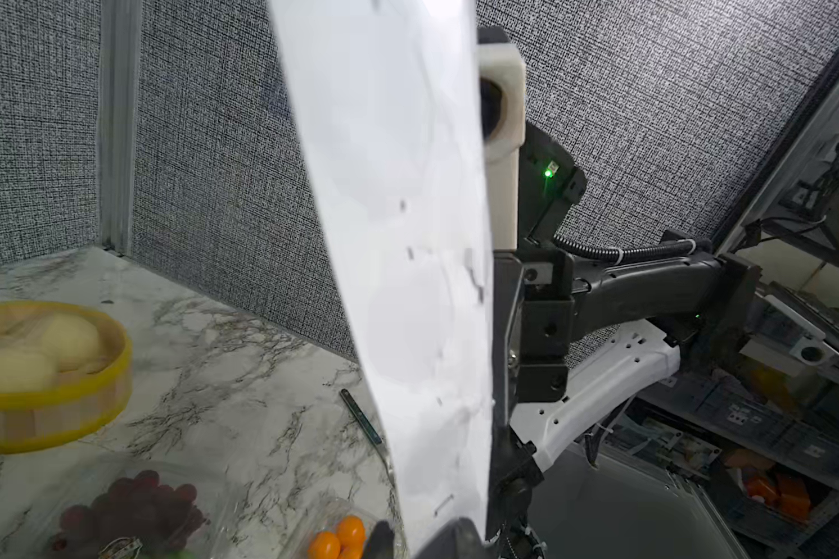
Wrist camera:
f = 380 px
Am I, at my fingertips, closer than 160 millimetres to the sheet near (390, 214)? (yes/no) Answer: Yes
